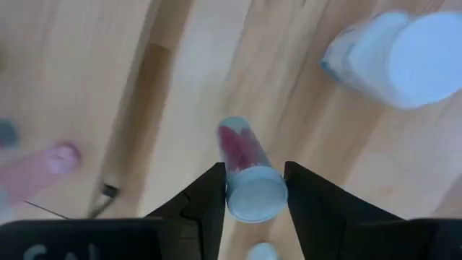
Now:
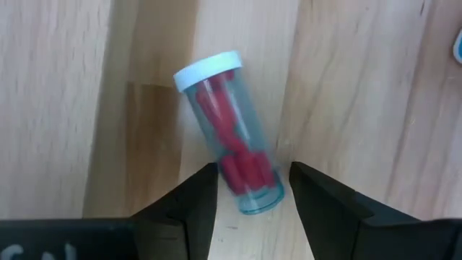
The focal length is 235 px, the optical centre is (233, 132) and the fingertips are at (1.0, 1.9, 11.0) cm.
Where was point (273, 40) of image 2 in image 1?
[229, 34]
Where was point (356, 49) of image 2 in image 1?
[272, 49]
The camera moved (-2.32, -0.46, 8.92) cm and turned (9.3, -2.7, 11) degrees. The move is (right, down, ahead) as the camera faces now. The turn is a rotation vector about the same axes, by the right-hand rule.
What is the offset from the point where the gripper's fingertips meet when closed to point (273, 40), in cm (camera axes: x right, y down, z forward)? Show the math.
Same point in image 1: (229, 34)
Lens distortion: small
Without the rotation = (229, 34) rotated by (-9.3, 2.7, -11) degrees = (226, 78)
Parallax in x = 226 - 273 = -47 px
Pixels from centre = 226 - 233 = -7 px
Depth = (focal length * move right - pixels from centre * move ahead) / parallax = (235 * (-2.32) - (-7) * 8.92) / (-47) = (-545.2 - (-62.44)) / (-47) = -482.76 / (-47) = 10.3 cm
Right of the camera = (x - centre x) * depth / focal length = (273 - 233) * 10.3 / 235 = 1.8 cm
Down from the camera = (y - centre y) * depth / focal length = (40 - 132) * 10.3 / 235 = -4.0 cm
Offset = (right, down, depth) - fingertips = (1.8, -4.0, 10.3) - (1.0, 1.9, 11.0) = (0.8, -5.9, -0.7) cm
Would the fingertips close on that exact spot? no
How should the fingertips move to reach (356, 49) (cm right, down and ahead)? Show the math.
Same point in image 1: (272, 49)
Lens distortion: small
Without the rotation = (272, 49) rotated by (-9.3, 2.7, -11) degrees = (269, 83)
Parallax in x = 269 - 356 = -87 px
Pixels from centre = 269 - 233 = 36 px
Depth = (focal length * move right - pixels from centre * move ahead) / parallax = (235 * (-2.32) - 36 * 8.92) / (-87) = (-545.2 - 321.12) / (-87) = -866.32 / (-87) = 10.0 cm
Right of the camera = (x - centre x) * depth / focal length = (356 - 233) * 10.0 / 235 = 5.2 cm
Down from the camera = (y - centre y) * depth / focal length = (49 - 132) * 10.0 / 235 = -3.5 cm
Offset = (right, down, depth) - fingertips = (5.2, -3.5, 10.0) - (1.0, 1.9, 11.0) = (4.2, -5.4, -1.0) cm
Would the fingertips close on that exact spot? no
